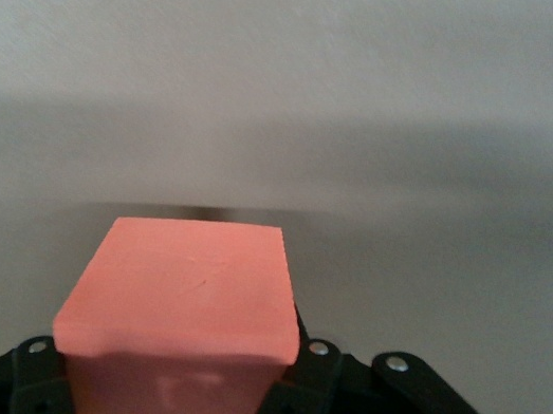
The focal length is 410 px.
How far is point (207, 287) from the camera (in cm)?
11.5
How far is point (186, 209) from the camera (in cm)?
19.6
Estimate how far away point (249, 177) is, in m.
0.193
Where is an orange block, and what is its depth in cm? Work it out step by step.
Location: (176, 321)
Edge pixels: (57, 315), (295, 315)
Size in pixels = 295 - 57 = 238 px
True size ≈ 6.1 cm
Depth = focal length · true size / size in pixels = 410 · 6.1 / 238 = 10.5 cm
